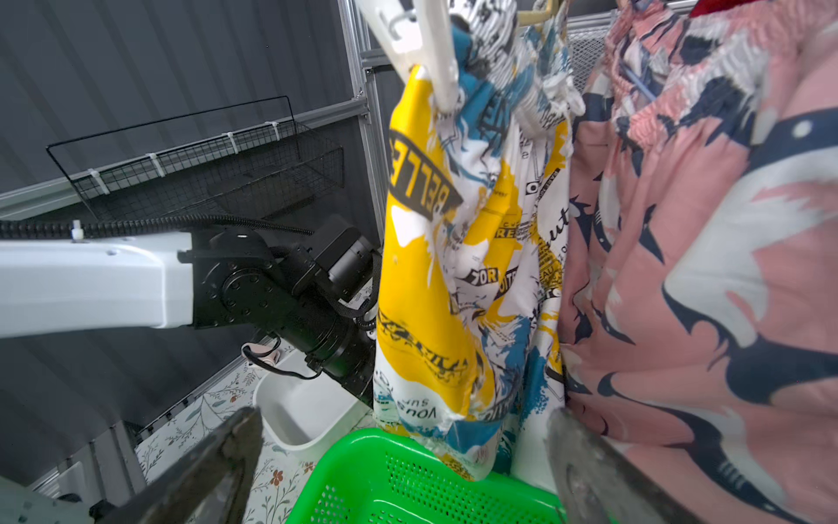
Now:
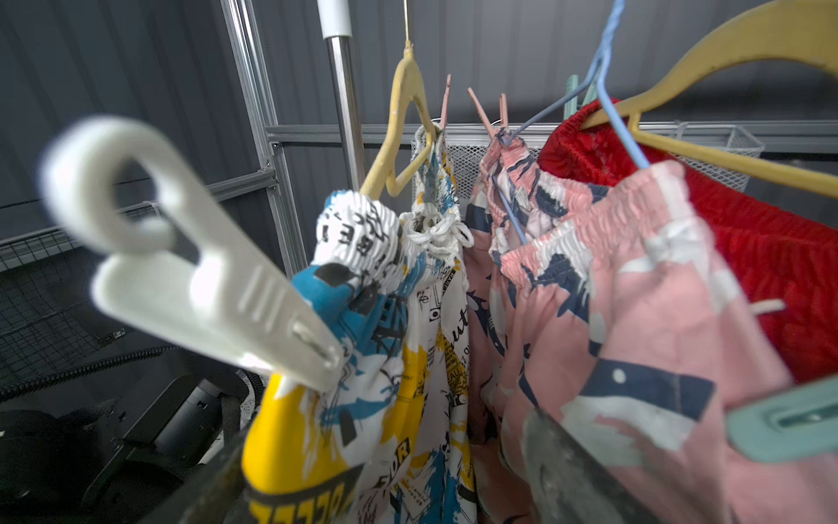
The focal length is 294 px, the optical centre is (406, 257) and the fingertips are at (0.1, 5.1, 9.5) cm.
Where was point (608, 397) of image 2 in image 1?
[781, 161]
